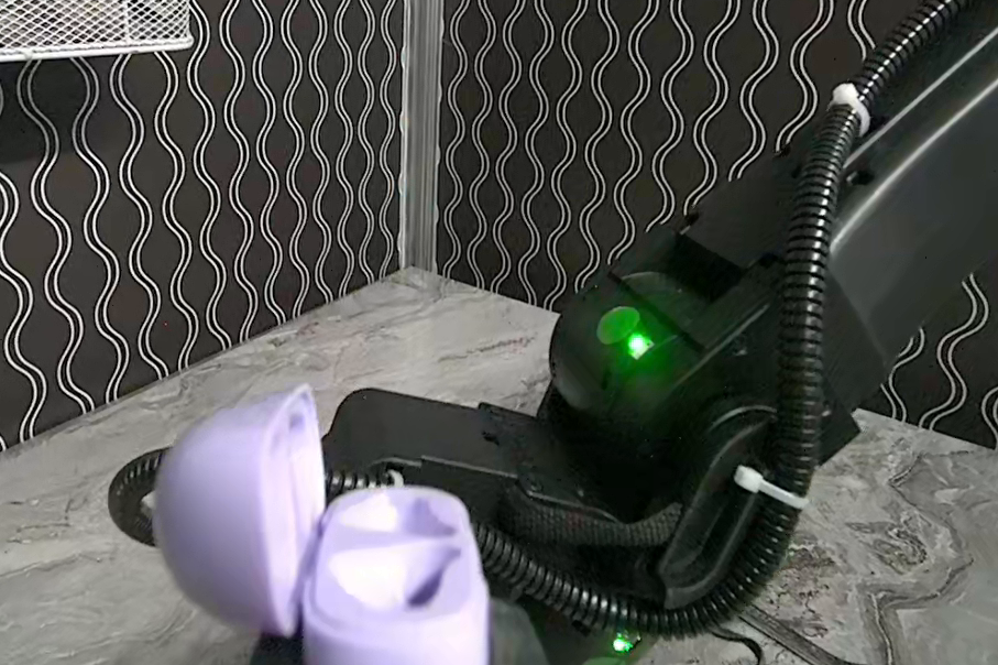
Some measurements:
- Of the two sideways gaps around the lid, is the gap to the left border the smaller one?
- yes
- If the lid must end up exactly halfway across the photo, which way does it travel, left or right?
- right
